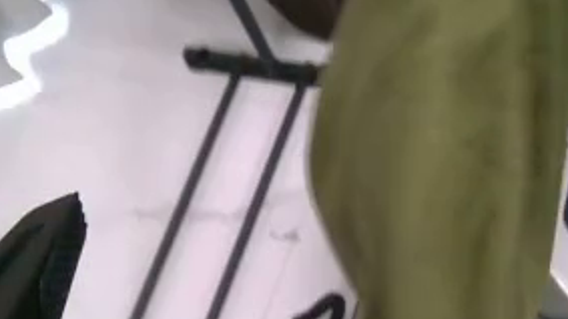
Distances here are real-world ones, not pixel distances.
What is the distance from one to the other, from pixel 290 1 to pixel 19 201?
0.680 m

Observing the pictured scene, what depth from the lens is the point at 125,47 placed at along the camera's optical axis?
4.750ft

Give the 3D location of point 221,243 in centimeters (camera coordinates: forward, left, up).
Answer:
(117.4, 11.2, -15.4)

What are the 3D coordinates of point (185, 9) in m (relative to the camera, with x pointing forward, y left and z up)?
(1.443, 0.210, 0.319)

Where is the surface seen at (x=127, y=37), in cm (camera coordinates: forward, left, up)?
(145.7, 34.0, 26.3)

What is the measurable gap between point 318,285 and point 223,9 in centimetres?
64.2

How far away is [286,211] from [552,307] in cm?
81.9

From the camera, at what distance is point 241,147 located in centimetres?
125.1

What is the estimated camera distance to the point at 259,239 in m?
1.157

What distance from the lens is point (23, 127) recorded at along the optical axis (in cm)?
142.9

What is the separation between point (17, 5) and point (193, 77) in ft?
1.474

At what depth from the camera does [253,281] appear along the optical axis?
1.126 meters

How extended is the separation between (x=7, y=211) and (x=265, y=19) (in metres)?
0.658

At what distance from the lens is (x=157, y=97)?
1362 mm

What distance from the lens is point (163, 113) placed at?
1.341 m

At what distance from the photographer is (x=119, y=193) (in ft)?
4.227

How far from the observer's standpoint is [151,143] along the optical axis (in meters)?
1.317
